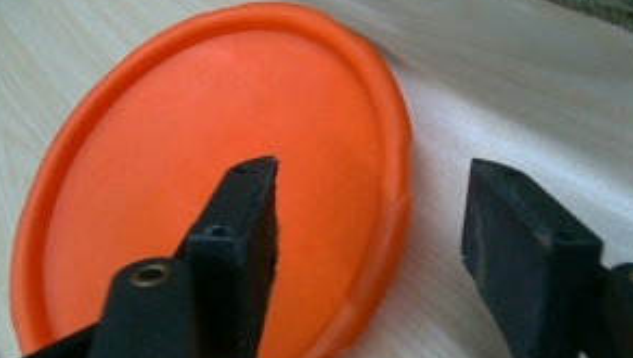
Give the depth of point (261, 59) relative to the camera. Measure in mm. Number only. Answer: 179
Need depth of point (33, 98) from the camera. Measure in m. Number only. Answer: 0.252
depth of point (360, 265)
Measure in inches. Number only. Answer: 4.9
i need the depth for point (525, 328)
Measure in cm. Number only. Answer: 7.4
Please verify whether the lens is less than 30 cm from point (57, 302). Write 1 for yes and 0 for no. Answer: 1
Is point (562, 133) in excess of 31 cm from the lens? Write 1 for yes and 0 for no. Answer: 0
